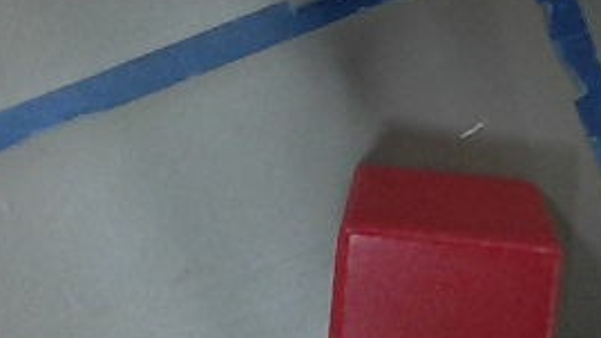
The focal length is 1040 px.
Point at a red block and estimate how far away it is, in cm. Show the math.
Location: (450, 256)
Edges: (334, 293), (554, 317)
Span in the image = sqrt((554 - 334)^2 + (317 - 293)^2) = 221 px
Real span ≈ 4.8 cm
Distance = focal length * real span / span in the image = 1040 * 4.8 / 221 = 22.6 cm
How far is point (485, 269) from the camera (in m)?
0.225
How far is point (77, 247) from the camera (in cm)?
27.9
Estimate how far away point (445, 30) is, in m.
0.263
